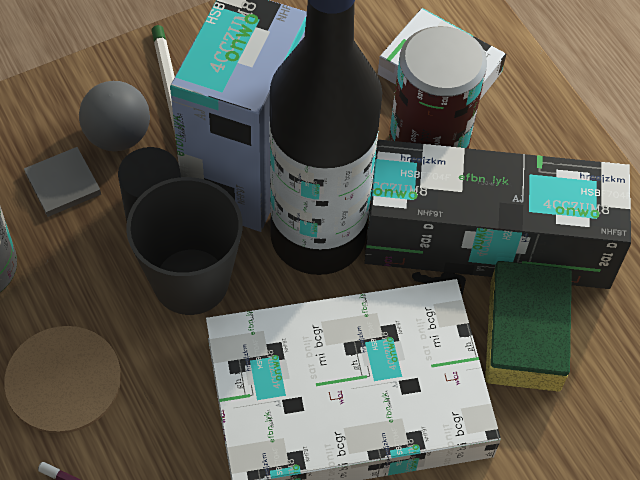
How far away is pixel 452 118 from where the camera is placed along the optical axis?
1.001 metres

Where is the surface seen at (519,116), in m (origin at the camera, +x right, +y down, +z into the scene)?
(0.168, -0.104, 1.112)

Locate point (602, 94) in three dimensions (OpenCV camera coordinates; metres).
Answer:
(0.466, -0.240, 2.178)

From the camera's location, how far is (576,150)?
1097 millimetres

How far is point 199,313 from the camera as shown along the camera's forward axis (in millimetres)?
1008

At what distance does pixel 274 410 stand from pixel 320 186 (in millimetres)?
162

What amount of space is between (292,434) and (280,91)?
0.240 metres

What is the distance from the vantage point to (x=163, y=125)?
1.097 meters

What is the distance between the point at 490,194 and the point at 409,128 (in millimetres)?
87

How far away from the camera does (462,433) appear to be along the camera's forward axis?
36.54 inches

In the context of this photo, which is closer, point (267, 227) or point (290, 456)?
point (290, 456)

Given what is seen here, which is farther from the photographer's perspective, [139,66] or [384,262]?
[139,66]

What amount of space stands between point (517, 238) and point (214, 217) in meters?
0.227

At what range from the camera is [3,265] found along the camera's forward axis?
3.245ft

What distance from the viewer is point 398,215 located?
3.196 ft

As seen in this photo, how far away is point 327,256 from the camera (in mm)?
1005

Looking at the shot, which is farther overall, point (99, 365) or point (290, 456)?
point (99, 365)
